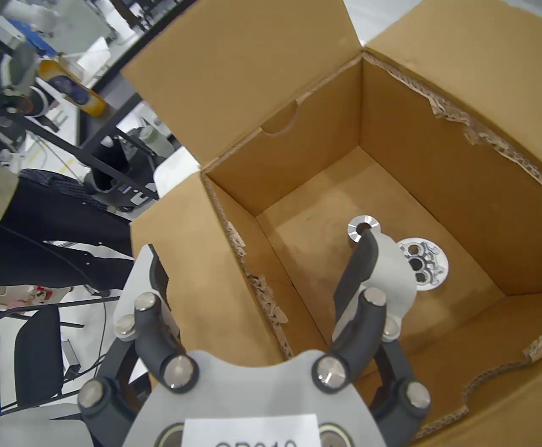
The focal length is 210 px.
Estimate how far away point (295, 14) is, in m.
0.189
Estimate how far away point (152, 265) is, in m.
0.100
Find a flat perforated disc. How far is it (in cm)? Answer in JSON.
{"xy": [424, 262], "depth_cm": 21.4}
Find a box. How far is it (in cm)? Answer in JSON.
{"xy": [305, 238], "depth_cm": 33.4}
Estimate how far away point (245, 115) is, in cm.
23.0
